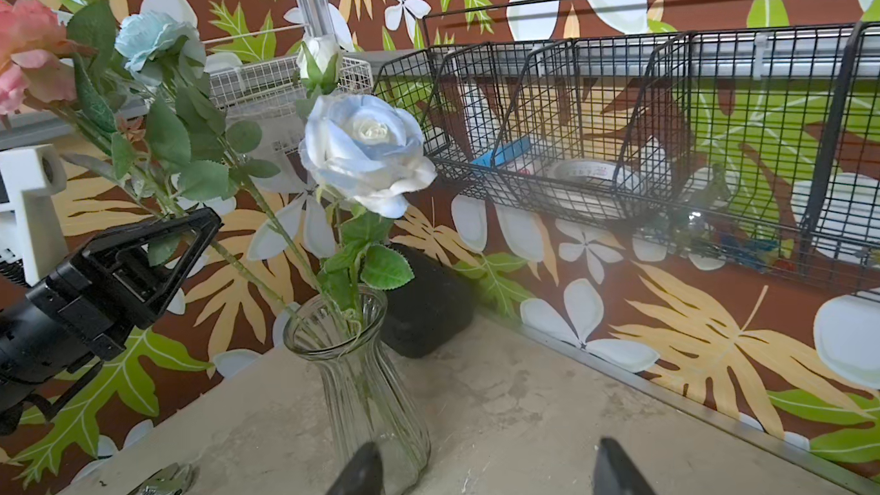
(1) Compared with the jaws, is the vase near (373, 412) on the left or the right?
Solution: Left.
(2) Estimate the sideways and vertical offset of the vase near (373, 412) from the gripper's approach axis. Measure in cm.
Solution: 11.3 centimetres to the left / 26.6 centimetres down.
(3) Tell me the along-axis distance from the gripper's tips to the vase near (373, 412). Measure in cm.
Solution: Approx. 24.0 centimetres.
